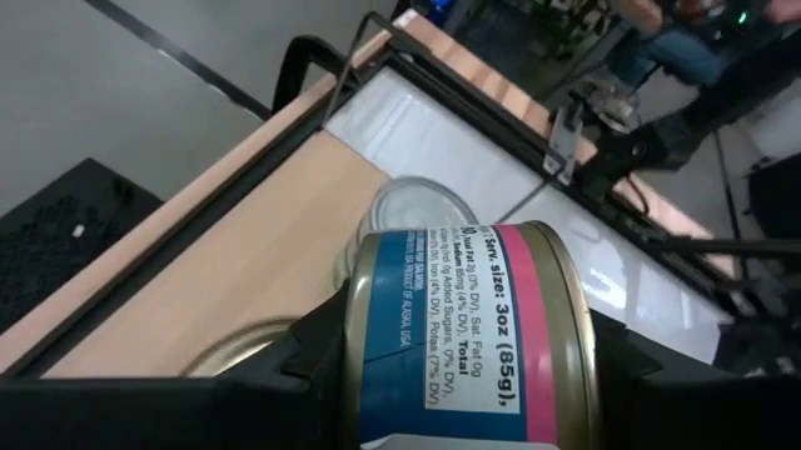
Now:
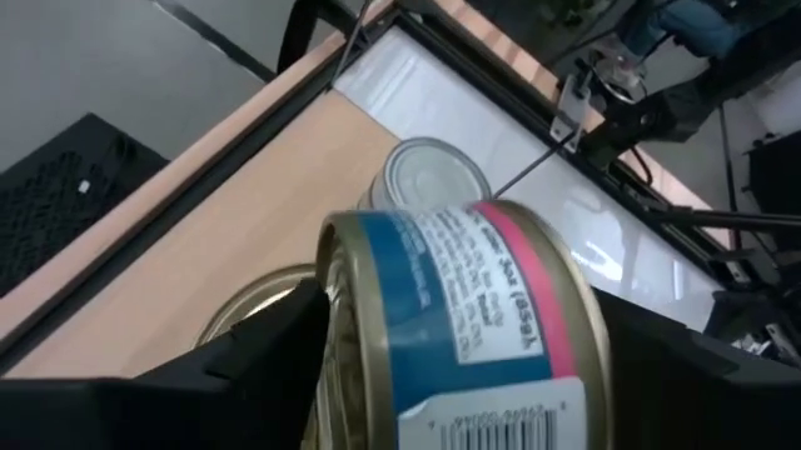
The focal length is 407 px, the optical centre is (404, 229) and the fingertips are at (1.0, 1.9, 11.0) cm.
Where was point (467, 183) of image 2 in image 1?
[456, 221]
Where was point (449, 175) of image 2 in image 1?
[438, 214]
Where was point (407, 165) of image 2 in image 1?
[395, 205]
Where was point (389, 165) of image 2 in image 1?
[376, 205]
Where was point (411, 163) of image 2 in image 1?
[399, 202]
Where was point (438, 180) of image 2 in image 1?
[427, 219]
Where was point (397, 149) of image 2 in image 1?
[385, 188]
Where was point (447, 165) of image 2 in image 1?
[436, 204]
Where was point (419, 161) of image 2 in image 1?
[408, 201]
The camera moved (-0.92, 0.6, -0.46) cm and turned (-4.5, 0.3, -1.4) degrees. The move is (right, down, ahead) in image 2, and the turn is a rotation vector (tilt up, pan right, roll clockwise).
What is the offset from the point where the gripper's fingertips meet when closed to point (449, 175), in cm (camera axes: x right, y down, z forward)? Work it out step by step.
Same point in image 1: (438, 214)
Lens distortion: small, but there's too little parallax to triangulate reliably
Depth ≈ 29.8 cm
Right of the camera = (x - centre x) × depth / focal length = (449 - 404) × 29.8 / 407 = 3.3 cm
Down from the camera = (y - centre y) × depth / focal length = (175 - 229) × 29.8 / 407 = -4.0 cm
Offset = (right, down, depth) - fingertips = (3.3, -4.0, 29.8) - (1.0, 1.9, 11.0) = (2.3, -5.9, 18.8) cm
Would closing now pinch that exact spot? no
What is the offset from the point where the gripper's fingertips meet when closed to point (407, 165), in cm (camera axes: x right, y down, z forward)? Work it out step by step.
Same point in image 1: (395, 205)
Lens distortion: small
Corrected for the turn = (395, 205) rotated by (4.5, -0.3, 1.4) degrees = (394, 172)
Shift in x = 394 - 407 = -13 px
Pixels from centre = 394 - 404 = -10 px
Depth = (focal length × move right - pixels from centre × move ahead) / shift = (407 × (-0.92) - (-10) × (-0.46)) / (-13) = (-374.44 - 4.6) / (-13) = -379.04 / (-13) = 29.2 cm
Right of the camera = (x - centre x) × depth / focal length = (407 - 404) × 29.2 / 407 = 0.2 cm
Down from the camera = (y - centre y) × depth / focal length = (165 - 229) × 29.2 / 407 = -4.6 cm
Offset = (right, down, depth) - fingertips = (0.2, -4.6, 29.2) - (1.0, 1.9, 11.0) = (-0.8, -6.5, 18.2) cm
Would closing now pinch that exact spot? no
